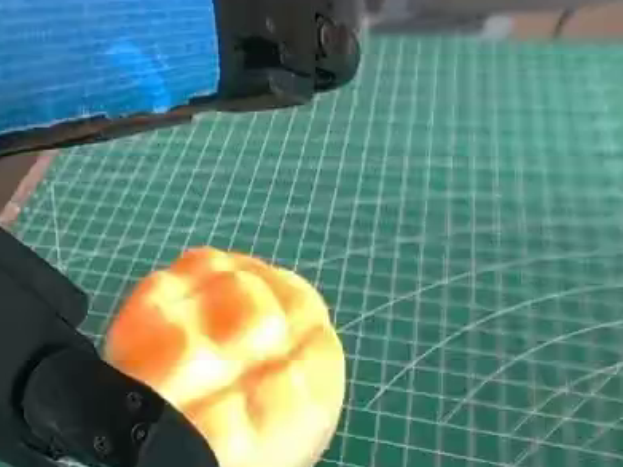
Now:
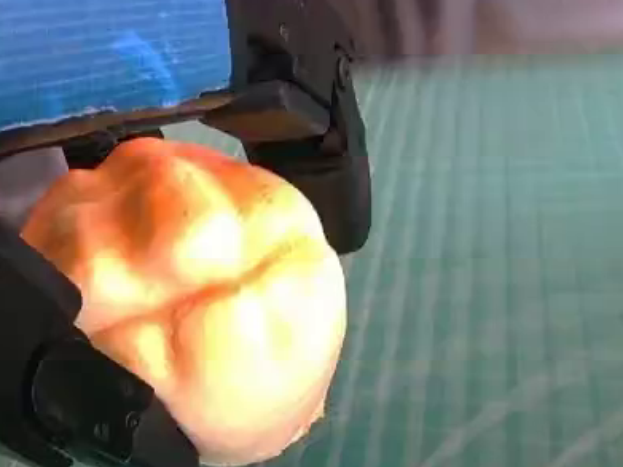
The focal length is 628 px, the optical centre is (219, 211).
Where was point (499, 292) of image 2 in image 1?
[450, 256]
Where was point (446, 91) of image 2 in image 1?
[412, 66]
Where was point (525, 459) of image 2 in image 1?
[462, 384]
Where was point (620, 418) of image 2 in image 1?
[528, 357]
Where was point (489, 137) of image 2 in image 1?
[447, 117]
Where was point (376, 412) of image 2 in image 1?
[357, 345]
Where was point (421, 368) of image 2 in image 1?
[390, 313]
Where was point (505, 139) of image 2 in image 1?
[460, 121]
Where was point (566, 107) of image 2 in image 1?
[509, 97]
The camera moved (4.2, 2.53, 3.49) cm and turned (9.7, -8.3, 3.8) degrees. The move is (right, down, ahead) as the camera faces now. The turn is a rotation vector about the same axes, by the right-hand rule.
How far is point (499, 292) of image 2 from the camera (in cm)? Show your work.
In image 1: (450, 256)
Lens distortion: small
Corrected for the turn = (450, 256) rotated by (-9.7, 8.3, -3.8) degrees = (574, 352)
Disparity in x = 574 - 499 = 75 px
Pixels from centre = 574 - 219 = 355 px
Depth = (focal length * move right - pixels from centre * move ahead) / disparity = (628 * 4.2 - 355 * 3.49) / 75 = (2637.6 - 1238.95) / 75 = 1398.65 / 75 = 18.6 cm
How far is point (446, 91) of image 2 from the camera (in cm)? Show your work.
In image 1: (412, 66)
Lens distortion: small
Corrected for the turn = (412, 66) rotated by (-9.7, 8.3, -3.8) degrees = (503, 154)
Disparity in y = 154 - 91 = 63 px
Pixels from centre = 154 - 211 = -57 px
Depth = (focal length * move down - pixels from centre * move ahead) / disparity = (628 * 2.53 - (-57) * 3.49) / 63 = (1588.84 - (-198.93)) / 63 = 1787.77 / 63 = 28.4 cm
